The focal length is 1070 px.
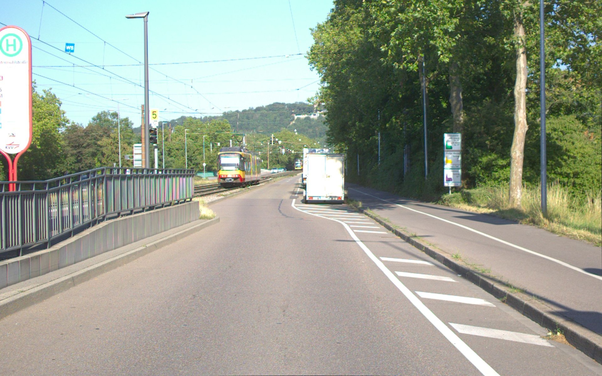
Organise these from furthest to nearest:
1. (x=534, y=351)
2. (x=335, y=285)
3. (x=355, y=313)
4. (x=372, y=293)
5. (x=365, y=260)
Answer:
(x=365, y=260) → (x=335, y=285) → (x=372, y=293) → (x=355, y=313) → (x=534, y=351)

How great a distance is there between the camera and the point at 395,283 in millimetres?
15504

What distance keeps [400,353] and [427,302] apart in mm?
3805

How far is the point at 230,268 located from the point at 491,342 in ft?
25.6

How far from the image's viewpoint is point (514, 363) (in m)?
8.89

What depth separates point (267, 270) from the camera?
56.5 feet

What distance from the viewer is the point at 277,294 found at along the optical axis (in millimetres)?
13760

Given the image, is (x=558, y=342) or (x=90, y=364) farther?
(x=558, y=342)

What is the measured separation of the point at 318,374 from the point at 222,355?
1123mm

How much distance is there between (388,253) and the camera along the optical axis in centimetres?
2122

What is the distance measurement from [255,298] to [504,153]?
34022 millimetres

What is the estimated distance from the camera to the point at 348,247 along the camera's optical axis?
22851 millimetres

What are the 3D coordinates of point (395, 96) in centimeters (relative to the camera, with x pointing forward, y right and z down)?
(6507, 585, -531)

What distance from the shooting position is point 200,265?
702 inches

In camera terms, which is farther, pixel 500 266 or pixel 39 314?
pixel 500 266

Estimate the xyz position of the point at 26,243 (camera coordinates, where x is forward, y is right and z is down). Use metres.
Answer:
(13.87, -3.52, 0.76)

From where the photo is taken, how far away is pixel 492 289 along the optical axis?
14750 millimetres

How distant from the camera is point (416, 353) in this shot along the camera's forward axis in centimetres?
943

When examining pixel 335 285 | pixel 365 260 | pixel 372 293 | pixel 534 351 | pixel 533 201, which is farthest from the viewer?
pixel 533 201

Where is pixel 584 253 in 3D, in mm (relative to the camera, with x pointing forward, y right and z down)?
(20104, 5340, 1281)

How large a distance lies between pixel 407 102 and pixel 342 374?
55.6 metres

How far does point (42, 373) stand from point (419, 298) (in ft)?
20.7

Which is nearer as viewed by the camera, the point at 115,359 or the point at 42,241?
the point at 115,359
